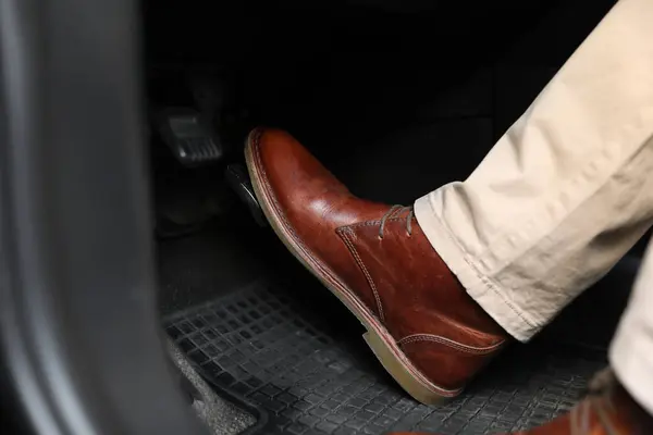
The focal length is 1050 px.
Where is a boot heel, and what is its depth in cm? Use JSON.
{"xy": [402, 372], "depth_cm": 89.1}
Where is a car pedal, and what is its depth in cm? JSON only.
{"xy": [189, 137], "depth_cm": 97.7}
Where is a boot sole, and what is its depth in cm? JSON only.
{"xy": [347, 298], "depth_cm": 91.6}
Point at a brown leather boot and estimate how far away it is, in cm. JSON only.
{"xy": [376, 270], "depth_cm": 88.8}
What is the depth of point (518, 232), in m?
0.792
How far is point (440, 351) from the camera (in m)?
0.873
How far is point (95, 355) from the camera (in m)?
0.598
